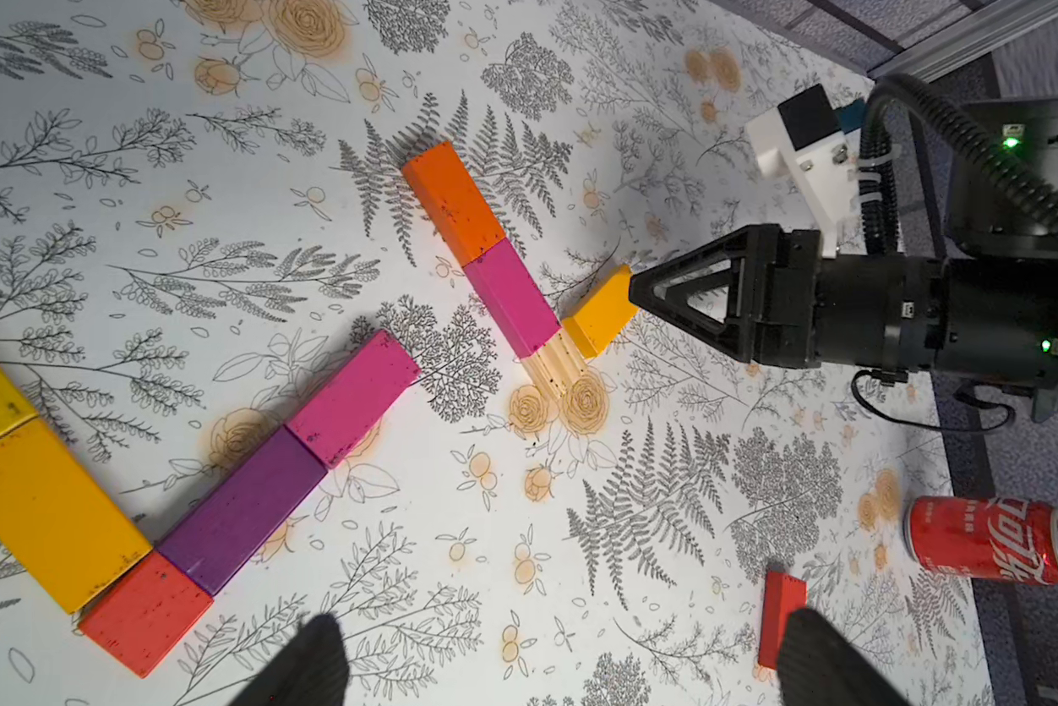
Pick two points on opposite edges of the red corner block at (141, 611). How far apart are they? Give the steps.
Real size ≈ 3.0 cm
Edges: (114, 586), (177, 643)
Size in pixels = sqrt((177 - 114)^2 + (643 - 586)^2) = 85 px
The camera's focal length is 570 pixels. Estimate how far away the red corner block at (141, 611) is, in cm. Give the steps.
Depth = focal length * real size / size in pixels = 570 * 3.0 / 85 = 20.1 cm
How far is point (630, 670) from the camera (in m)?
0.343
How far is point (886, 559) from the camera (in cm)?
52.3
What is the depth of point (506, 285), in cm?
32.5
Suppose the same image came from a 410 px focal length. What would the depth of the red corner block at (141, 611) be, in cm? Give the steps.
Depth = focal length * real size / size in pixels = 410 * 3.0 / 85 = 14.5 cm
